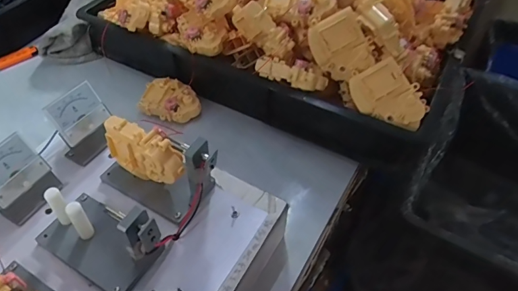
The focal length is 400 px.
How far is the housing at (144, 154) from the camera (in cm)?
43.3
